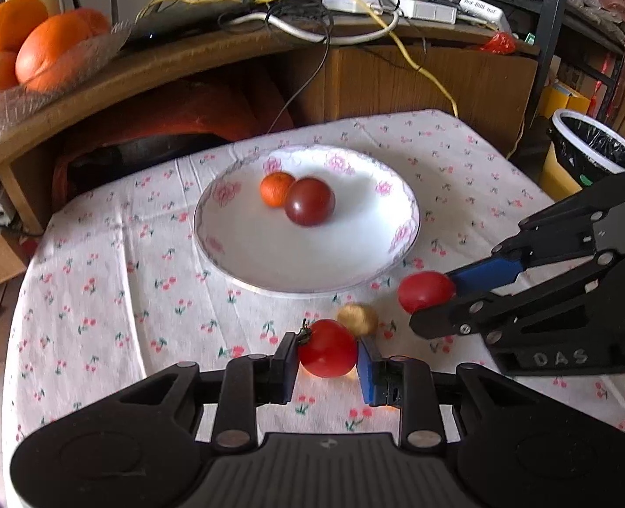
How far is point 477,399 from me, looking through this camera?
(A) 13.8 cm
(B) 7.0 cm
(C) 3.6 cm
B
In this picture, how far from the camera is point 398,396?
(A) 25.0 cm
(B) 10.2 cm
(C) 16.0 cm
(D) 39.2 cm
B
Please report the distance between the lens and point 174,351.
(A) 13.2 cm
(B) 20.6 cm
B
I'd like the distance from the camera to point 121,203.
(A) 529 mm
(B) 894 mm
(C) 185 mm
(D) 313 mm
D
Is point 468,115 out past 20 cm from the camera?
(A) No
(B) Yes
B
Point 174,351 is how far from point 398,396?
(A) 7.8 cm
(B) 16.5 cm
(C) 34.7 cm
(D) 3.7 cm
B
